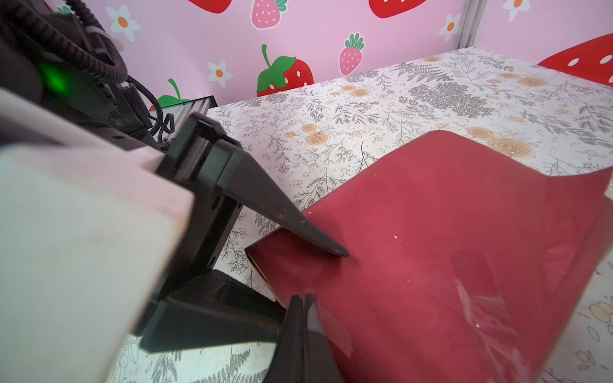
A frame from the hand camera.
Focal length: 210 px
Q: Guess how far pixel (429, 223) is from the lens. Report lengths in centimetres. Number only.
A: 13.6
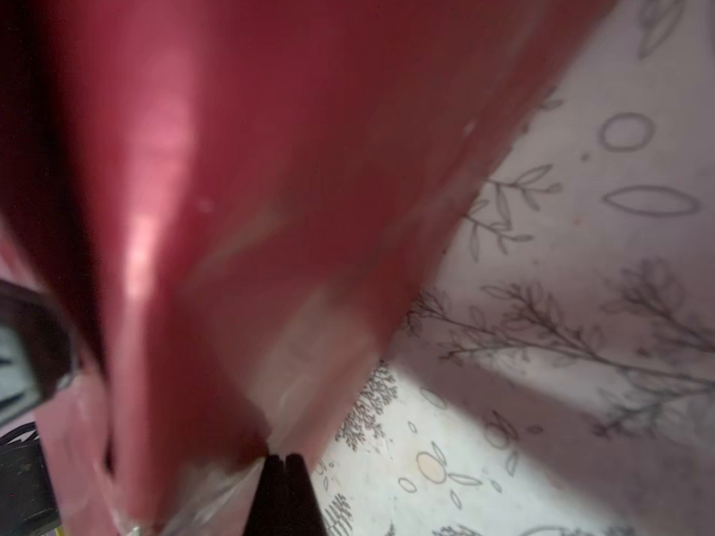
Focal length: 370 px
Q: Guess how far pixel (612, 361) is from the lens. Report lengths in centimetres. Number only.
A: 8.1
